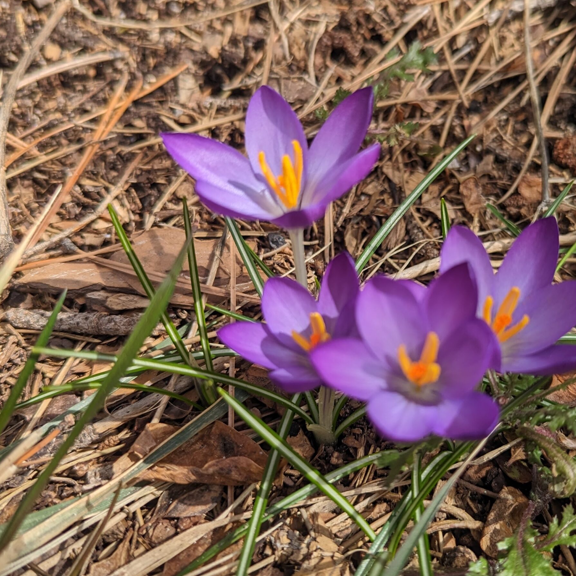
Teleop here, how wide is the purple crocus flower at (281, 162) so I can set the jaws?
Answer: approximately 5 cm
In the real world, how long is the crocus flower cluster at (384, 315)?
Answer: approximately 11 cm
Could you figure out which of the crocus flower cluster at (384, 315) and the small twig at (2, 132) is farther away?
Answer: the small twig
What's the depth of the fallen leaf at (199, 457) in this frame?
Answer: approximately 21 cm
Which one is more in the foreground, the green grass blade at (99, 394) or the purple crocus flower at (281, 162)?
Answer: the green grass blade
